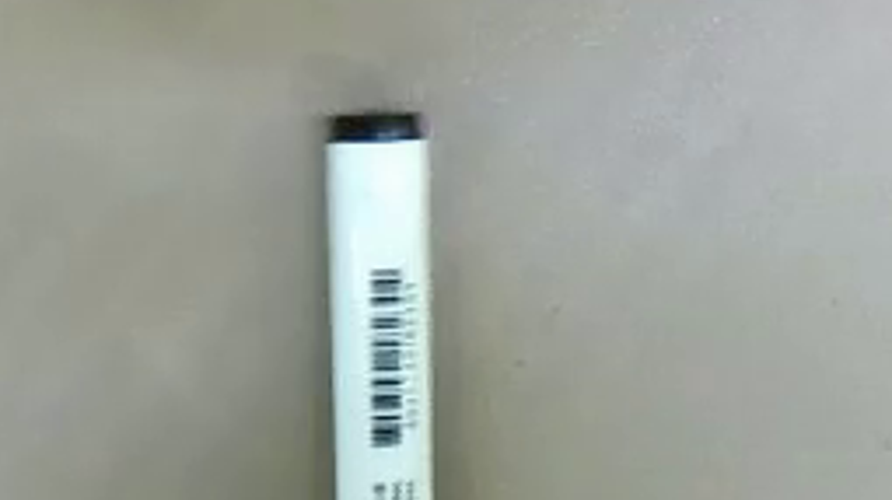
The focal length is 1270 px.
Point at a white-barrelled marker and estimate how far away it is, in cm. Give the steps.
Pixel: (376, 152)
Opposite edges: (337, 488), (431, 486)
Span in the image = sqrt((431 - 337)^2 + (488 - 486)^2) = 94 px
Real span: about 1.0 cm
Distance = focal length * real span / span in the image = 1270 * 1.0 / 94 = 13.5 cm
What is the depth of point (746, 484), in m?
0.146
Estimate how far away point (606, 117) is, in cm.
13.4
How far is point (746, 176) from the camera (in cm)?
13.5
